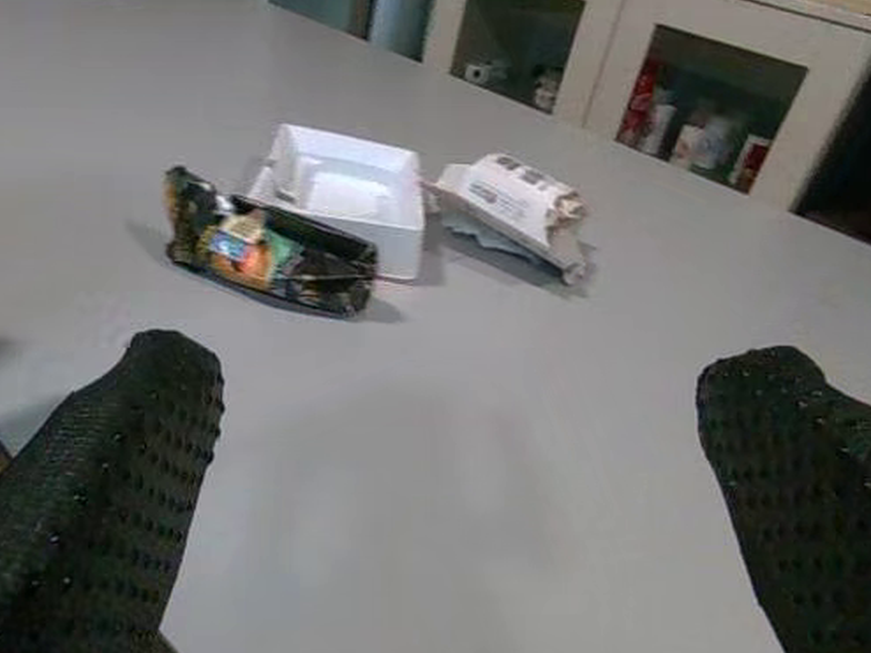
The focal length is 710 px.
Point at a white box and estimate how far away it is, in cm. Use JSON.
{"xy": [355, 186], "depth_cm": 51.1}
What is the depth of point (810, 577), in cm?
7.7
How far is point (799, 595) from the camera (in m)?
0.079
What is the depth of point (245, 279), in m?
0.351
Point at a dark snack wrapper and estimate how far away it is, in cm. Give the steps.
Position in the image: (238, 240)
Opposite edges: (168, 211), (371, 292)
Size in the image = sqrt((371 - 168)^2 + (292 - 211)^2) = 219 px
Physical size: about 11.2 cm
Depth = focal length * physical size / size in the image = 710 * 11.2 / 219 = 36.3 cm
